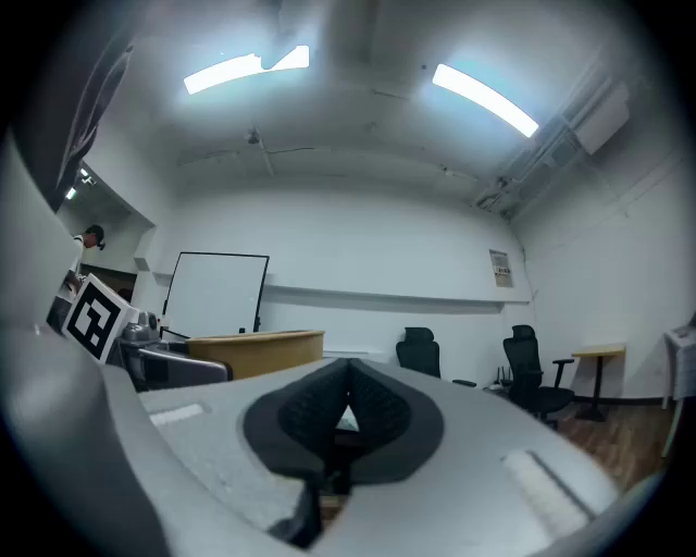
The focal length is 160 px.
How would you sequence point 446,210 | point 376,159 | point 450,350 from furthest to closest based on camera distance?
point 446,210
point 376,159
point 450,350

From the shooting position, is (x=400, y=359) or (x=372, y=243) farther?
(x=372, y=243)

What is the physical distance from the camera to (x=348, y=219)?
1.853 metres

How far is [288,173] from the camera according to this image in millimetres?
2023

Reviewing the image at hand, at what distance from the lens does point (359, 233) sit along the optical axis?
1809mm

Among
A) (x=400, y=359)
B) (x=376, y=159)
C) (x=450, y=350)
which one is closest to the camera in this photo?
(x=400, y=359)

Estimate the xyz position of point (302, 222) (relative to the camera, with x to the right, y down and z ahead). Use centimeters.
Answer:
(-52.6, -63.0, 179.9)

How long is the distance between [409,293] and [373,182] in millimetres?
1573

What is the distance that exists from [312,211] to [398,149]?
1.330m

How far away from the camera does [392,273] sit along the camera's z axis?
1697 mm

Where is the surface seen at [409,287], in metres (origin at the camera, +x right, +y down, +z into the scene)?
(0.641, 0.112, 1.665)

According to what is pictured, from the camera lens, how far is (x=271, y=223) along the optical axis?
1767 mm

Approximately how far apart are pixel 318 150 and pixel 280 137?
560mm

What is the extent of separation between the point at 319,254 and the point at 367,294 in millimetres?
650

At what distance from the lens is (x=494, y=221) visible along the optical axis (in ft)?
6.953

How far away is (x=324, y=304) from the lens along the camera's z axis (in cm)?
168.4

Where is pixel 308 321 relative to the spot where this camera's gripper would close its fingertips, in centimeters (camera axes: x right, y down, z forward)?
(-40.5, 40.1, 151.5)

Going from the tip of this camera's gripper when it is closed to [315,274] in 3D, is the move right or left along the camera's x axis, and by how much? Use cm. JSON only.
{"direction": "left", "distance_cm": 32.2}

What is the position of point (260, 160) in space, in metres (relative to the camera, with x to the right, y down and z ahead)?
(-1.192, -1.580, 1.786)

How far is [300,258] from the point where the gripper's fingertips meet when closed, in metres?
1.657

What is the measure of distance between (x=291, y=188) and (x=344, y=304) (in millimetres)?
1622

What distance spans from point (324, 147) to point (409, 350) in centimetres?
237.0

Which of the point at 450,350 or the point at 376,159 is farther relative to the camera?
the point at 376,159

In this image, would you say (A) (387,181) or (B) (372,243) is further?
(A) (387,181)

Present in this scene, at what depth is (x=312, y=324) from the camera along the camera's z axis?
1.615 meters

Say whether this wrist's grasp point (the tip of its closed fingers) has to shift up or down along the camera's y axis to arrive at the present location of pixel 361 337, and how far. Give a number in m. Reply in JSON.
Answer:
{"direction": "down", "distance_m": 0.567}

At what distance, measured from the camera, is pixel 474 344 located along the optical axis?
165.7 centimetres
